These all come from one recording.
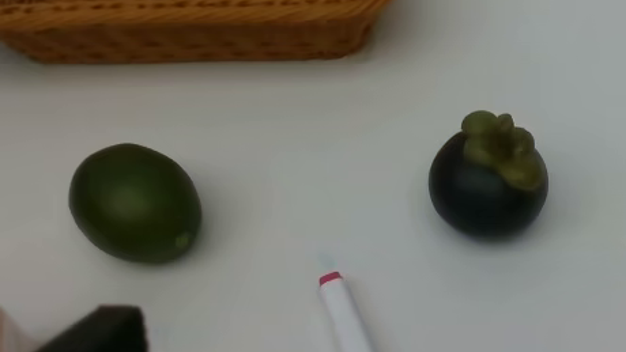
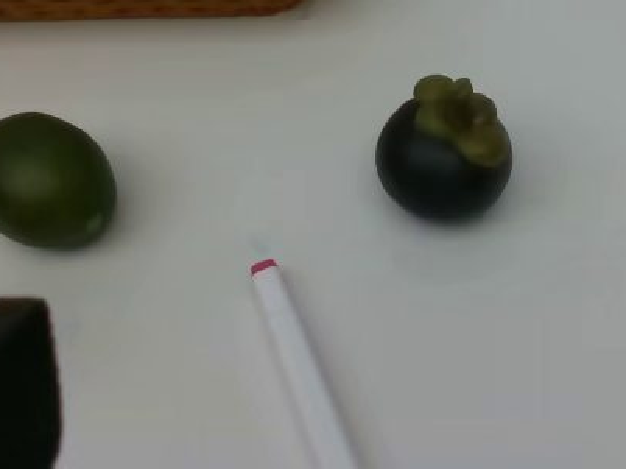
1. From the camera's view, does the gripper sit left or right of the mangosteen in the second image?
left
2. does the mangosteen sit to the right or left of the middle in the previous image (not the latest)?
right
